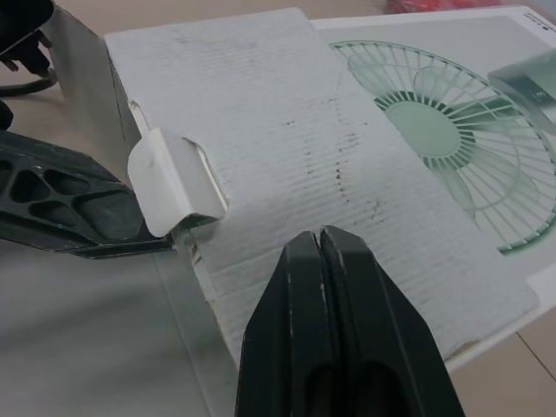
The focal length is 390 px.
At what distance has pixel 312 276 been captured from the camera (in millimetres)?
73

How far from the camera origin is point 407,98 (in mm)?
156

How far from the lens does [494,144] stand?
14.9cm

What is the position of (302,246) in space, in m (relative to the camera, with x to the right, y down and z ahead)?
(0.006, 0.009, 0.089)

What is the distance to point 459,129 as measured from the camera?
5.94 inches

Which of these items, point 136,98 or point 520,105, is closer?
point 136,98

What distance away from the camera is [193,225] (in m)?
0.106

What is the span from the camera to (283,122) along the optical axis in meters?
0.129

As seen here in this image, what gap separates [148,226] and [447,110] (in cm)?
12.5

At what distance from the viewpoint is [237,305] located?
9.8cm

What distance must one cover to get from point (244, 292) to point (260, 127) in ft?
0.181

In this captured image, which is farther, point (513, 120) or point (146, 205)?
point (513, 120)

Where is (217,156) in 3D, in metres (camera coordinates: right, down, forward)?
(-0.018, -0.016, 0.118)

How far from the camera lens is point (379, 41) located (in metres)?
0.174

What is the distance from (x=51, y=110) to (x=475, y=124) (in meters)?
0.230

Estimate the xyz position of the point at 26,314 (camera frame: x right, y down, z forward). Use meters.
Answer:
(-0.104, 0.044, 0.161)

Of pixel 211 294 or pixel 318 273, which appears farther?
pixel 211 294

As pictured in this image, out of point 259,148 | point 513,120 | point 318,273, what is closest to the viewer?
point 318,273

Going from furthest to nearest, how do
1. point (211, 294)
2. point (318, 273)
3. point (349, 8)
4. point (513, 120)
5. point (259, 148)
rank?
1. point (349, 8)
2. point (513, 120)
3. point (259, 148)
4. point (211, 294)
5. point (318, 273)

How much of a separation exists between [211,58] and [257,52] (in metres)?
0.018

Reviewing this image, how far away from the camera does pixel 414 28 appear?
188mm

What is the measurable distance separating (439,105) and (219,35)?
92 mm
